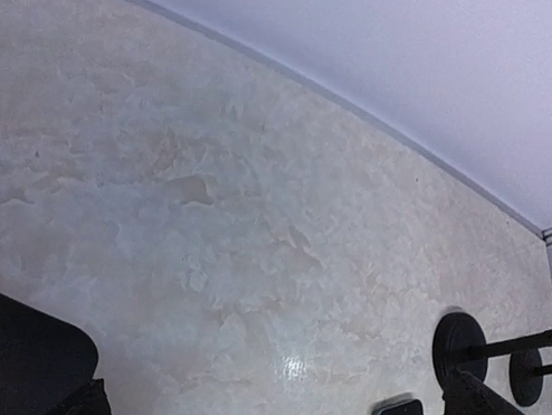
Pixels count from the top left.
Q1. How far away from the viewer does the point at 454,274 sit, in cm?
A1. approx. 49.6 centimetres

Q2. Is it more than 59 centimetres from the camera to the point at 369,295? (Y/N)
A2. N

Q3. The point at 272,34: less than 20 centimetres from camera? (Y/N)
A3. N

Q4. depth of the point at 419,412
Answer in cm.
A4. approx. 36.4 centimetres

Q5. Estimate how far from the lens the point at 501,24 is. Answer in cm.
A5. approx. 37.5 centimetres

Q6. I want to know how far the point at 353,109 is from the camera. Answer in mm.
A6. approx. 532 millimetres

